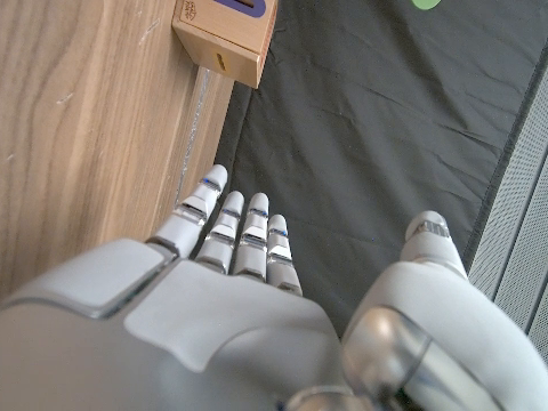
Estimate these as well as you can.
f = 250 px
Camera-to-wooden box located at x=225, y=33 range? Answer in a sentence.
The picture puts the wooden box located at x=225, y=33 at a depth of 26.5 cm.
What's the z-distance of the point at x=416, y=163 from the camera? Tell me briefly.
The depth at the point at x=416, y=163 is 75.5 cm.
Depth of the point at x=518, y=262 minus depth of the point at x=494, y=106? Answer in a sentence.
Relative to the point at x=494, y=106, the point at x=518, y=262 is further back by 60.4 cm.
